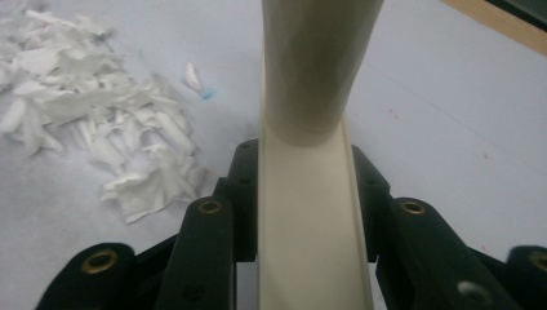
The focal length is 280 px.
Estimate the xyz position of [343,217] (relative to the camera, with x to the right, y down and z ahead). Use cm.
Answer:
(1.9, 1.7, 7.5)

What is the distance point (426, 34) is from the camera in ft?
0.884

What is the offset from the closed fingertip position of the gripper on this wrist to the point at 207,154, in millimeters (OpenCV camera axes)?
(-50, -7, 63)

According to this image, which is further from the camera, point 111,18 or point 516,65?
point 516,65

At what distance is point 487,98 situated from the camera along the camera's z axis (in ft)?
0.778

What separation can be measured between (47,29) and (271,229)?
23.7 centimetres

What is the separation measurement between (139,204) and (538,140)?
29.6 cm

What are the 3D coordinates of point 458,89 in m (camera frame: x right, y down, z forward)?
(0.158, -0.055, 0.237)

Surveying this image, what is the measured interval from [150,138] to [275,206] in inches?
4.98

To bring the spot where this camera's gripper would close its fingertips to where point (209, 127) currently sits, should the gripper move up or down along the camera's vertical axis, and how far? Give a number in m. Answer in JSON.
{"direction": "up", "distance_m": 0.025}

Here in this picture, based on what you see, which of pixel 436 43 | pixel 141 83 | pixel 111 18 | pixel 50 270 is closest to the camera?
pixel 50 270

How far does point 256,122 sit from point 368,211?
125mm

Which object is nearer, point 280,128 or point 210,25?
point 280,128

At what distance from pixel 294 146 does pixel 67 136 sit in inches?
6.02

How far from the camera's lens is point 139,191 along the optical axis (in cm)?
15.8

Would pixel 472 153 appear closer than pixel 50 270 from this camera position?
No

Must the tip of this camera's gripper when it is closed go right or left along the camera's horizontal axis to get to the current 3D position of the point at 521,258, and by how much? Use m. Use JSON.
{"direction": "right", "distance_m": 0.044}

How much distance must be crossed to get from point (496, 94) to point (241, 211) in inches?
10.54

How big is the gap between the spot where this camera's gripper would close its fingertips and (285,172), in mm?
29

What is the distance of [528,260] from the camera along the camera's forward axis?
0.058m

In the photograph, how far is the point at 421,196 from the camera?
18.2 centimetres

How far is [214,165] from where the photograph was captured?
0.564 ft

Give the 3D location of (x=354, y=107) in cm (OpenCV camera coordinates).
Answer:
(6.1, -3.5, 21.1)

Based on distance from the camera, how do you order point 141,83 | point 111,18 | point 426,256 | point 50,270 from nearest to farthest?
point 426,256, point 50,270, point 141,83, point 111,18

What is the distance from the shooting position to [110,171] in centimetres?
16.1

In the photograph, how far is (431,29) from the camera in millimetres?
275

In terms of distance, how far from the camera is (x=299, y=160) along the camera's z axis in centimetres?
8.6
